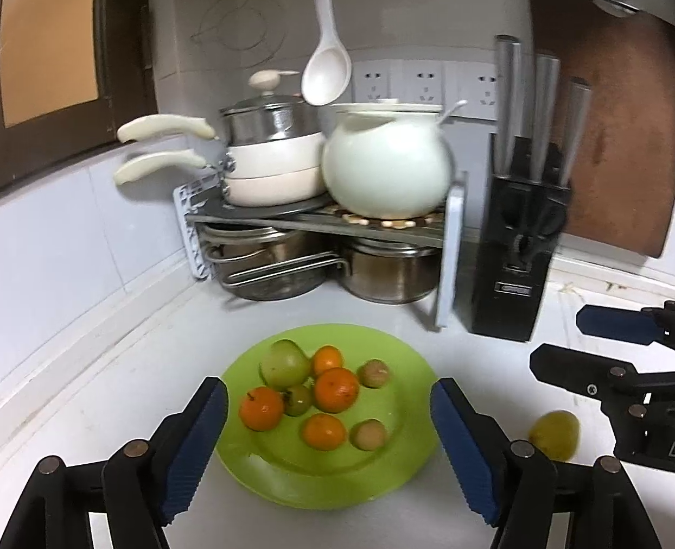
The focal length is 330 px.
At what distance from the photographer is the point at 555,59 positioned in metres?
0.184

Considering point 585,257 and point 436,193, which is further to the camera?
point 585,257

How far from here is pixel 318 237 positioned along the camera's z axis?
1.533ft

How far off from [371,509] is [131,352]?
14.39 inches

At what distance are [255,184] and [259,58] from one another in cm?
23.3

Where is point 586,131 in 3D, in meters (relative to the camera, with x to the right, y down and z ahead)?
(0.353, -0.209, 0.345)

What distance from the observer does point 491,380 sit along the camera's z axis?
321mm

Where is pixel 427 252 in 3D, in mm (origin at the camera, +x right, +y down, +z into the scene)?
(113, -28, 410)

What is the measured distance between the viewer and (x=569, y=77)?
320mm

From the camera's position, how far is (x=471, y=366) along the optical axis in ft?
1.128

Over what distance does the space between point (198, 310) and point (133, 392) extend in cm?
17.2

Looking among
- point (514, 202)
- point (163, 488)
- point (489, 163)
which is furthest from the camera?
point (489, 163)

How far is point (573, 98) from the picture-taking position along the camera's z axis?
19.3 centimetres

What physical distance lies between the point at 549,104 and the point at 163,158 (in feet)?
1.449

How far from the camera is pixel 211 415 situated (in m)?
0.095

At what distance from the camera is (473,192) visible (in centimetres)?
49.7

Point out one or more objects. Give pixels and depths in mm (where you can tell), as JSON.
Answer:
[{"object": "brown cutting board", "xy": [615, 116]}, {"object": "white ladle", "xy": [327, 67], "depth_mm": 390}, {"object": "green apple", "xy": [284, 363], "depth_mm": 306}, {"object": "rack", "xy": [446, 246], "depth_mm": 330}, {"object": "yellow fruit", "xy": [555, 434], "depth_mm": 208}, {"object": "white ceramic pot", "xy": [387, 170], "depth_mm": 326}]

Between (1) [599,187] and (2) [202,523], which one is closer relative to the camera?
(2) [202,523]
